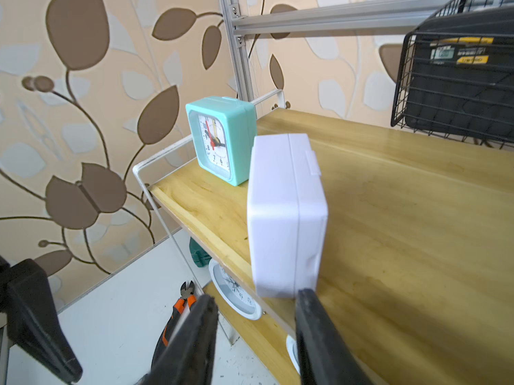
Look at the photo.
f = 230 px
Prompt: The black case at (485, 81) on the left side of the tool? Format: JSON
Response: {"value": false}

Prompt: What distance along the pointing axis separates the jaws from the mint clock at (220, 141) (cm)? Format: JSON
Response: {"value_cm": 11.3}

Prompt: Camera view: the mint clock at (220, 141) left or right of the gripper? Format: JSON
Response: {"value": "left"}

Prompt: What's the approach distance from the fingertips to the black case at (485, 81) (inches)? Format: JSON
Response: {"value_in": 5.2}

